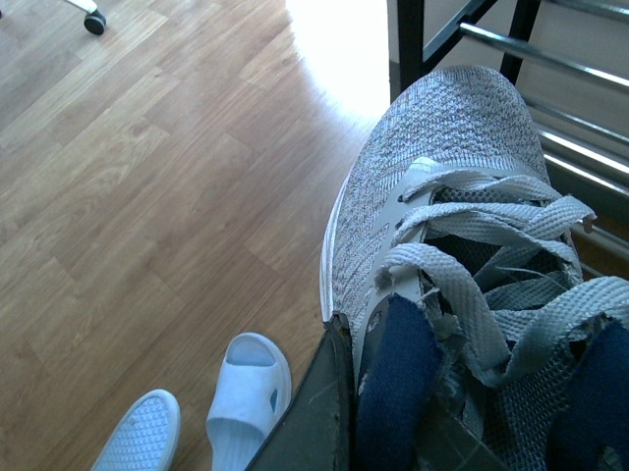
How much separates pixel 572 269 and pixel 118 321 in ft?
2.328

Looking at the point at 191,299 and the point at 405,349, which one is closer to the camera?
the point at 405,349

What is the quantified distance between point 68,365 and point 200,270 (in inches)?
10.54

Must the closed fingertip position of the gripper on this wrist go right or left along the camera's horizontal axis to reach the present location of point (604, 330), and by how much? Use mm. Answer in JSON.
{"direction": "right", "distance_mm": 48}

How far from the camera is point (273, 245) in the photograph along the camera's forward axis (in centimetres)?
67.0

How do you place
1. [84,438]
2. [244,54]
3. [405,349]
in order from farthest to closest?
[244,54] → [84,438] → [405,349]

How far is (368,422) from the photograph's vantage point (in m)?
0.069

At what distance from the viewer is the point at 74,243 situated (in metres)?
0.773

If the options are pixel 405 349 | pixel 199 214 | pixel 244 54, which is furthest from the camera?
pixel 244 54

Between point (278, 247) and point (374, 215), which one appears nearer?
point (374, 215)

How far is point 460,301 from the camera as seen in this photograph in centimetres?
8.5

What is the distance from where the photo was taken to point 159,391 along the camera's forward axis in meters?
0.559

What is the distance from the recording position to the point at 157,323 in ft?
2.126

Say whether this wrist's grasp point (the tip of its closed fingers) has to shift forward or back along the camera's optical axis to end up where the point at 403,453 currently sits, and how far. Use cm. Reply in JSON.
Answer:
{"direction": "back", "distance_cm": 4.3}

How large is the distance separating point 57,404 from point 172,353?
20.4 centimetres

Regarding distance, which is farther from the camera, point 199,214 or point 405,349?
point 199,214

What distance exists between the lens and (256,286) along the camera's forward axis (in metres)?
0.639

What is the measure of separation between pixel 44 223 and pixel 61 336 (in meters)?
0.276

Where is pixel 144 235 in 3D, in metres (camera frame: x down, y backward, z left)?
(-0.009, -0.743, 0.321)

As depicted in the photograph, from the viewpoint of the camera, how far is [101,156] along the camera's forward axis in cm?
87.5

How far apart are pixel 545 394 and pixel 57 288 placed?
2.728ft

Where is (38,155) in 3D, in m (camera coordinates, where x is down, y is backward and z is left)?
(-0.203, -0.923, 0.654)

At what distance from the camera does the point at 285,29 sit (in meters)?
0.957

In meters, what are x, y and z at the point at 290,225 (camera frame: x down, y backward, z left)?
(-0.027, -0.683, 0.041)

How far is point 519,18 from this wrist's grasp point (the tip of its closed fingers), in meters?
0.503

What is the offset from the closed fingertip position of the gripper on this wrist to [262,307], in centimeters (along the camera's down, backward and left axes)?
(8.4, -51.5, 8.9)

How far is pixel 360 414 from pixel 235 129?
0.821m
